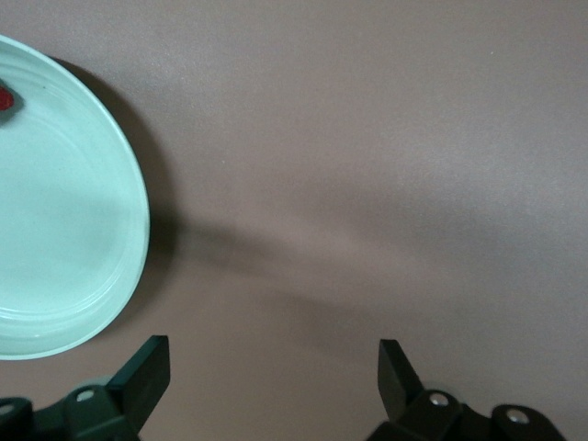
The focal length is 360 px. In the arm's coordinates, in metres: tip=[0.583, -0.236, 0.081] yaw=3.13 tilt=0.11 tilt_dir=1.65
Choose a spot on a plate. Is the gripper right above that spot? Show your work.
Plate: pixel (63, 249)
Spot straight below the gripper: (280, 289)
Gap right in the picture ≈ -0.143 m
Gap up in the picture ≈ 0.032 m
Picture right, in the arm's axes = (cos(yaw), sin(yaw)) = (cos(3.13), sin(3.13)) = (-1.000, 0.012)
Picture up, in the arm's axes = (-sin(yaw), cos(yaw)) = (-0.012, -1.000)
Move = gap right * picture right + gap up * picture up = -0.143 * (-1.000, 0.012) + 0.032 * (-0.012, -1.000) = (0.143, -0.034) m
Goal = tip + move = (0.583, -0.236) + (0.143, -0.034) = (0.726, -0.270) m
Distance to move = sqrt(0.143^2 + (-0.034)^2) = 0.147 m
Lined up (within 0.02 m)? 0.147 >= 0.02, so no
